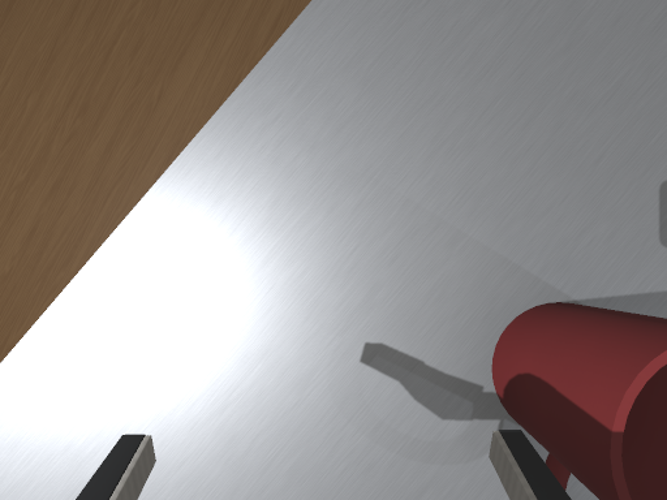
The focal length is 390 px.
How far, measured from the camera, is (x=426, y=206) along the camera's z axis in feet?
0.659

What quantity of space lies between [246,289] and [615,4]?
24.3cm

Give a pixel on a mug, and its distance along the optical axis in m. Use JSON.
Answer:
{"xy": [590, 395], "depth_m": 0.118}

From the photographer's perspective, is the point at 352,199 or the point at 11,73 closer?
the point at 352,199

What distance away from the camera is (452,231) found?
7.86 inches

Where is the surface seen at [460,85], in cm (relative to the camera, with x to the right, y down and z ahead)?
(6.7, -8.7, 20.3)

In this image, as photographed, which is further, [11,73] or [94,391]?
[11,73]

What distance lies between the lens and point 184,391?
20.3cm

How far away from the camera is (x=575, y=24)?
7.94 inches

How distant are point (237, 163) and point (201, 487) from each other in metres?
0.170

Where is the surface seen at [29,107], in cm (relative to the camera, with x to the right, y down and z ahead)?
(-73.2, -34.3, 93.1)

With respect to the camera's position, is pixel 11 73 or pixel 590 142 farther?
pixel 11 73

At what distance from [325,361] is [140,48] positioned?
1013 millimetres

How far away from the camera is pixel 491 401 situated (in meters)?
0.195

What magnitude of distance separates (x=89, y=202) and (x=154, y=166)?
17.7cm

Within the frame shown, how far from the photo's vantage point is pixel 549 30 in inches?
7.96

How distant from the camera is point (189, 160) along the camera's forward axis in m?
0.208

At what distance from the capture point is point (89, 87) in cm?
92.6
